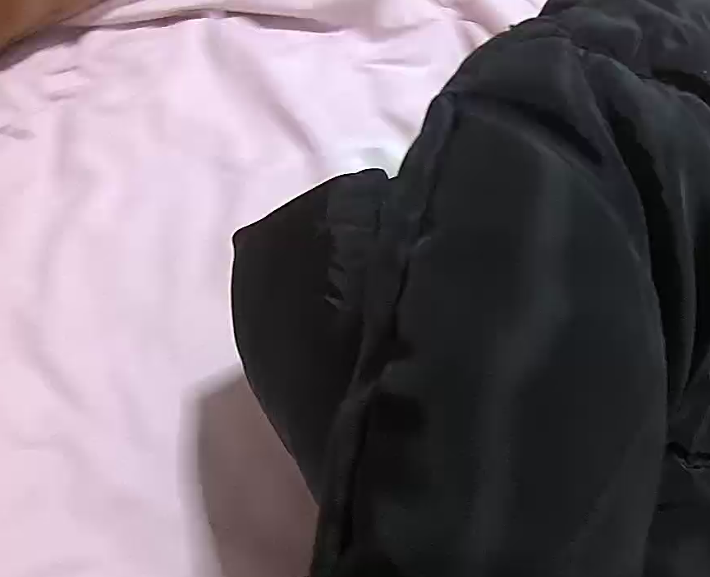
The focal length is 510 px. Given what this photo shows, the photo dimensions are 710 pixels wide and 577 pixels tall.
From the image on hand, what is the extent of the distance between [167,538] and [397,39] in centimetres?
43.2

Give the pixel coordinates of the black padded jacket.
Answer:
[553, 281]

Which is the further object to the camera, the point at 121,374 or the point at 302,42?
the point at 302,42

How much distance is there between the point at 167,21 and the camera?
374 millimetres

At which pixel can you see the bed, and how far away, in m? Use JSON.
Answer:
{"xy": [61, 281], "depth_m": 0.234}

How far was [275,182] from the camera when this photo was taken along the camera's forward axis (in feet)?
0.982

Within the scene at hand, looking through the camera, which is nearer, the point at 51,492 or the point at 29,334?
the point at 51,492

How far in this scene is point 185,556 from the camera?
0.177 metres

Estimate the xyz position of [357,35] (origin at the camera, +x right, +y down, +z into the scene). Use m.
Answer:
(-0.008, -0.225, 0.411)

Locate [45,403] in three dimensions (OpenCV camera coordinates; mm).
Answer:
(-145, 45, 197)

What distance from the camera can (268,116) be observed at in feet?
1.081

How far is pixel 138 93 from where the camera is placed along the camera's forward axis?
0.320 meters

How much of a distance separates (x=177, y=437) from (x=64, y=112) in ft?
0.811

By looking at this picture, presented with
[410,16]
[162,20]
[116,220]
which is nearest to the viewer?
[116,220]

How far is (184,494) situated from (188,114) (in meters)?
0.240

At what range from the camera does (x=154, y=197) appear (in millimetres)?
276

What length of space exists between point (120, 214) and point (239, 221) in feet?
0.232

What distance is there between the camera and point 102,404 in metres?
0.206

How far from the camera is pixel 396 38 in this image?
435mm
